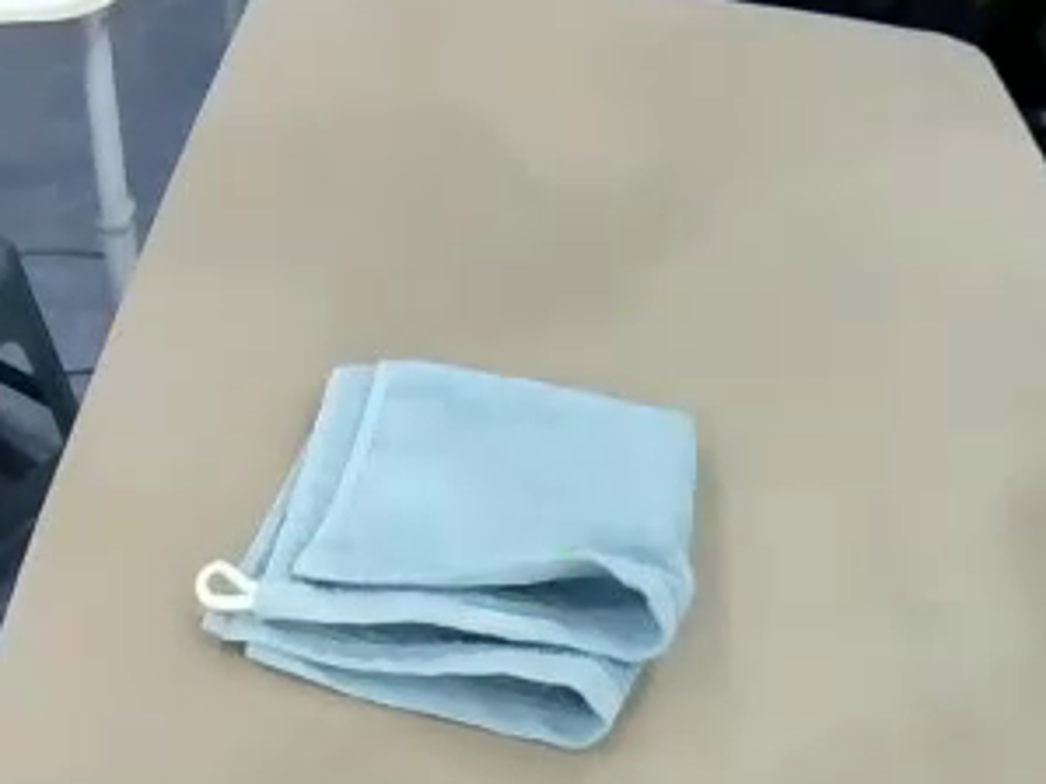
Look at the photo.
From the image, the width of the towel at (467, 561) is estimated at 19.0 centimeters.
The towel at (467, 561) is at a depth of 55.5 centimeters.
